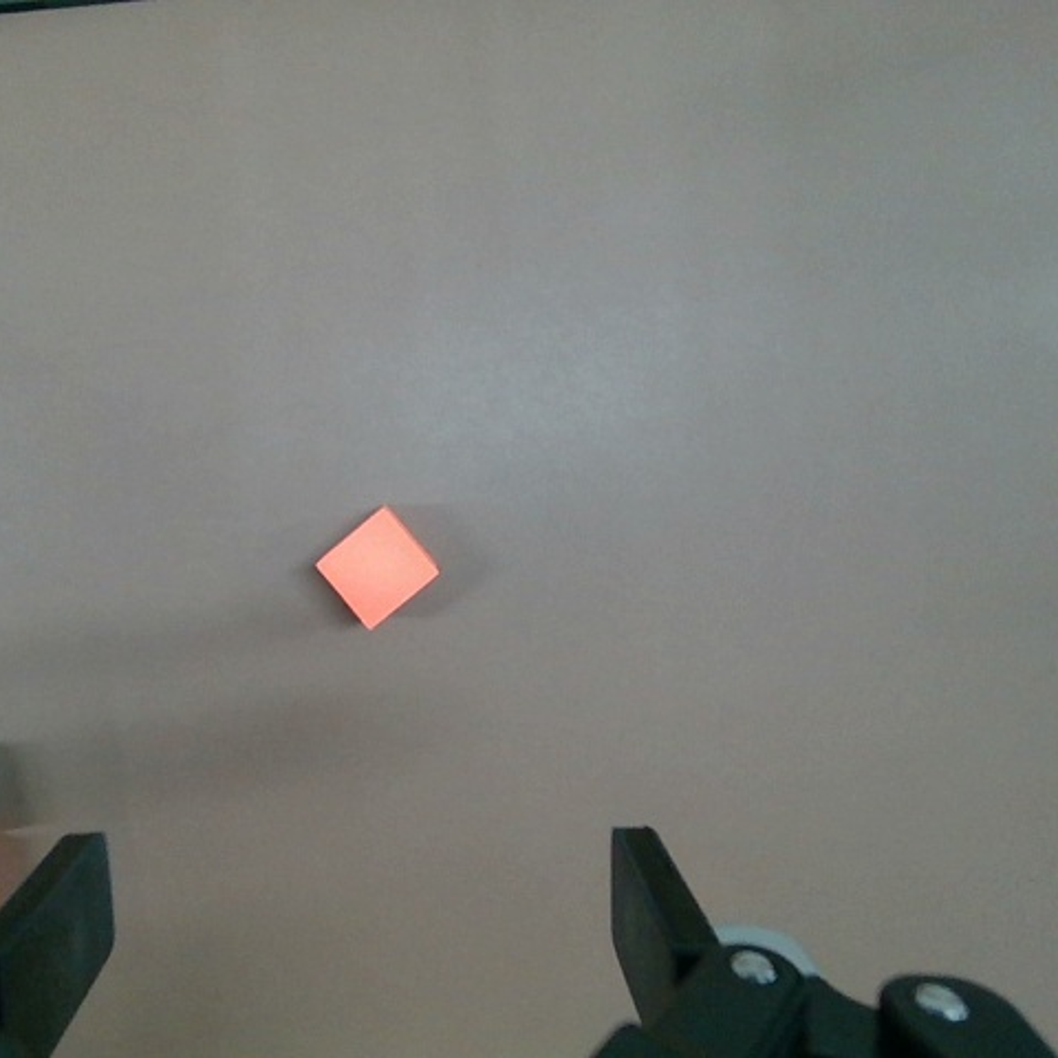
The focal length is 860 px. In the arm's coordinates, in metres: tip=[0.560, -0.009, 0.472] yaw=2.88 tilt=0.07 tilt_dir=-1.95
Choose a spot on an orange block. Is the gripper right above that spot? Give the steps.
Orange block: at (375, 565)
Spot straight below the gripper: (393, 591)
Gap right in the image ≈ -0.012 m
Gap up in the image ≈ 0.018 m
Image right, in the arm's axes = (cos(yaw), sin(yaw)) = (cos(2.88), sin(2.88)) = (-0.966, 0.259)
Image up, in the arm's axes = (-sin(yaw), cos(yaw)) = (-0.259, -0.966)
Move = gap right × image right + gap up × image up = -0.012 × (-0.966, 0.259) + 0.018 × (-0.259, -0.966) = (0.007, -0.020) m
New position = tip + move = (0.560, -0.009) + (0.007, -0.020) = (0.567, -0.029) m
Length of the move = √(0.007² + (-0.020)²) = 0.021 m
Lined up (within 0.02 m)? 0.021 ≥ 0.02, so no
